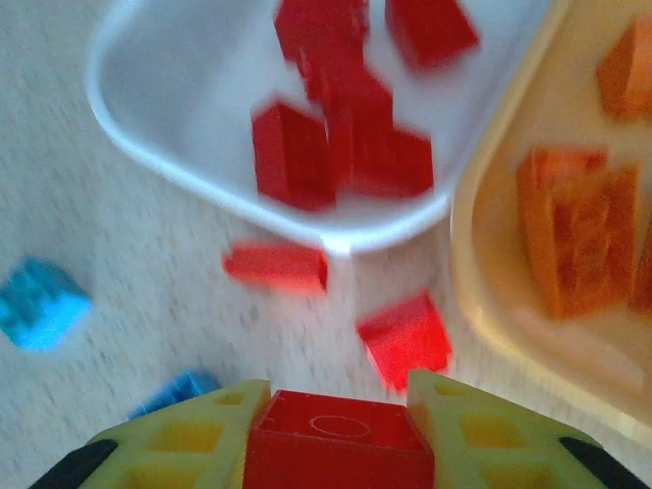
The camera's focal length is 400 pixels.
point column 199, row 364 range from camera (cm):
18.8
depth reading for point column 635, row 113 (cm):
18.4
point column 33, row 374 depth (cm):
19.6
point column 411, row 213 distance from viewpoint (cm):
12.7
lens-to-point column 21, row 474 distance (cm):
18.3
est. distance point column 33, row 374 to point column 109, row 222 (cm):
8.4
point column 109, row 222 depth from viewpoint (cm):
21.4
